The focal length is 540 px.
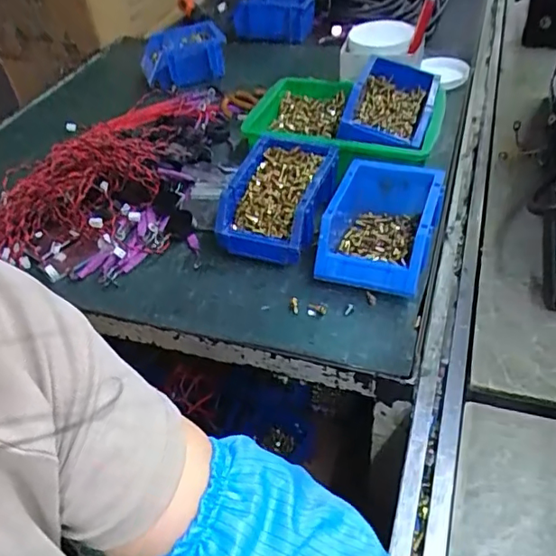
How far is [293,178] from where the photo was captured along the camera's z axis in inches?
25.27

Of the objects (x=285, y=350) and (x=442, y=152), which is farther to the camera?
(x=442, y=152)

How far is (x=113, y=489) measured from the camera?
24.4cm

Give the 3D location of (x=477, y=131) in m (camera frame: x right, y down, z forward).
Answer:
(0.331, -0.243, 0.895)

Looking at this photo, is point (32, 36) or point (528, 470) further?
point (32, 36)

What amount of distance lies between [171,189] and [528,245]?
1.465 ft

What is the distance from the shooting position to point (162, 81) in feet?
3.111

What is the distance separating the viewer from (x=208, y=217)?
0.687m

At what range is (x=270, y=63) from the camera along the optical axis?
1.014 m

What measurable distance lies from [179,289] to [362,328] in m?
0.209

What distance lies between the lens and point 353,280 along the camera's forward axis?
562 mm

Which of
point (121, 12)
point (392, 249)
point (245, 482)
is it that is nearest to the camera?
point (245, 482)

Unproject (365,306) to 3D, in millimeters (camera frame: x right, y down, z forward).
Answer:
(91, 30, 566)

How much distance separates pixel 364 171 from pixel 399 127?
0.115m

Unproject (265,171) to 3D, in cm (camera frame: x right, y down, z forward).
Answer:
(-1.5, -12.7, 64.5)

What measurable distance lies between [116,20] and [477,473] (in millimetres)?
1156

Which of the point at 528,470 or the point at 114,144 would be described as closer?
the point at 528,470

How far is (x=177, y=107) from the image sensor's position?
89.2 cm

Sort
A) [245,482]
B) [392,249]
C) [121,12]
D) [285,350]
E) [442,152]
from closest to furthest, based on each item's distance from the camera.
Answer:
[245,482] → [285,350] → [392,249] → [442,152] → [121,12]

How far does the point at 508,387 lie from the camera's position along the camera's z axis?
1.644ft

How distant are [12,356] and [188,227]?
0.471m

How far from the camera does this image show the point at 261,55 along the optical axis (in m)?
1.046

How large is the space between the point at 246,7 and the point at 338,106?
0.482 metres
